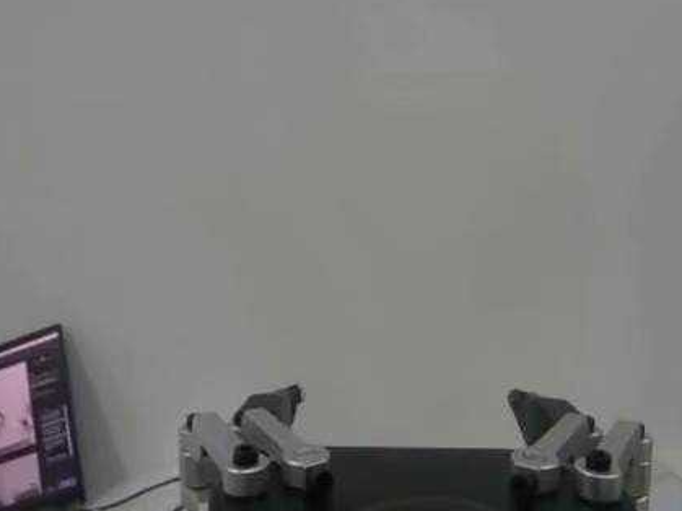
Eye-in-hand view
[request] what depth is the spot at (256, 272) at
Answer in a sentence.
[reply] Seen from the camera, the spot at (256, 272) lies at a depth of 77.5cm.
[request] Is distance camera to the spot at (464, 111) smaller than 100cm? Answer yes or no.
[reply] yes
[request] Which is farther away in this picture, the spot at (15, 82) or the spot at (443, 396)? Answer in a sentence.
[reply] Checking the spot at (15, 82) against the spot at (443, 396), the farther from the camera turns out to be the spot at (15, 82).
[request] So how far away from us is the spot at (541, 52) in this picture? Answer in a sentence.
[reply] The camera is separated from the spot at (541, 52) by 66.2cm.
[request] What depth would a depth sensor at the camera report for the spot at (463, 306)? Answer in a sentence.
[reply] The distance from the camera to the spot at (463, 306) comes out to 70.3cm.
